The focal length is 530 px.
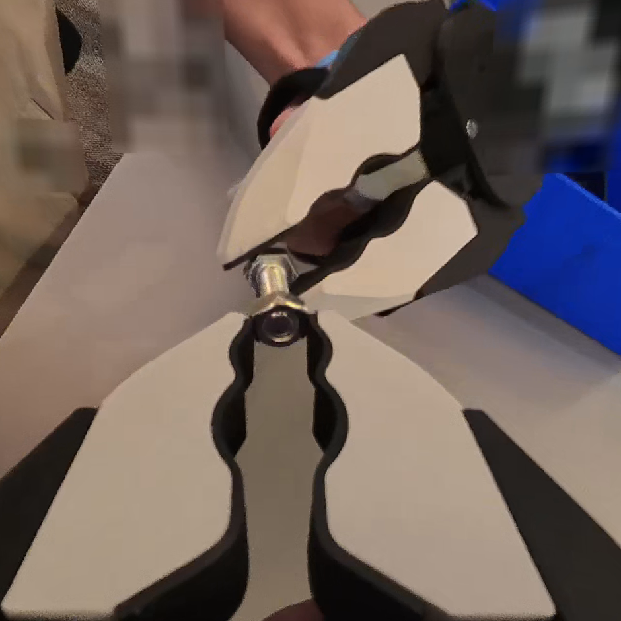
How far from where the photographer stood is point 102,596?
0.060 metres

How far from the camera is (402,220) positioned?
18.2cm

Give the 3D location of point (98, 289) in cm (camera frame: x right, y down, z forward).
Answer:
(-11.4, -0.9, 28.0)

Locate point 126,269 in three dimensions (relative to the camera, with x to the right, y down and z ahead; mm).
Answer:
(-102, -20, 293)

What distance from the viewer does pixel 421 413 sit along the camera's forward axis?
0.308 feet

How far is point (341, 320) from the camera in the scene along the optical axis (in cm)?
12.3

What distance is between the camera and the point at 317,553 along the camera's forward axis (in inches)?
2.73

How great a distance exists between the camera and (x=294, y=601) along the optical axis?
24.8 cm

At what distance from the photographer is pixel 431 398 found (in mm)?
98

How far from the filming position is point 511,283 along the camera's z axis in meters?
0.438

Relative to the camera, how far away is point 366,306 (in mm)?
174

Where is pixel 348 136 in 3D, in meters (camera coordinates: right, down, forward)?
(0.011, -0.051, 0.169)
